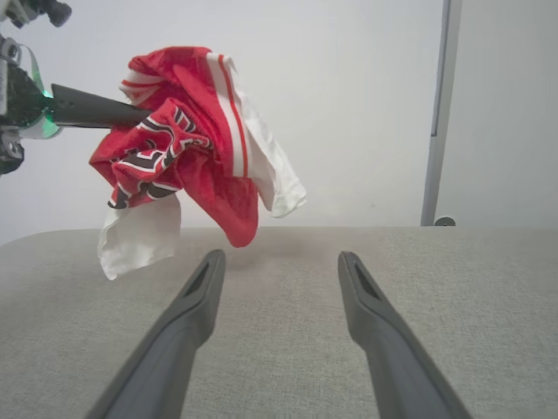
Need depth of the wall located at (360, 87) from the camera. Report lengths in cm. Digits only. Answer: 53.3
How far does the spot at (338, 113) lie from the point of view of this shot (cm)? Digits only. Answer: 55.7
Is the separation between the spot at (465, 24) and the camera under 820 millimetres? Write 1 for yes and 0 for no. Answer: 1
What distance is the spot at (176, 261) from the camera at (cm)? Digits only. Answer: 38.9
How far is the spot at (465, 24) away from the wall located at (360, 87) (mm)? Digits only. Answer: 200
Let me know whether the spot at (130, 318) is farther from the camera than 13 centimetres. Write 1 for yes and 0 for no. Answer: 1
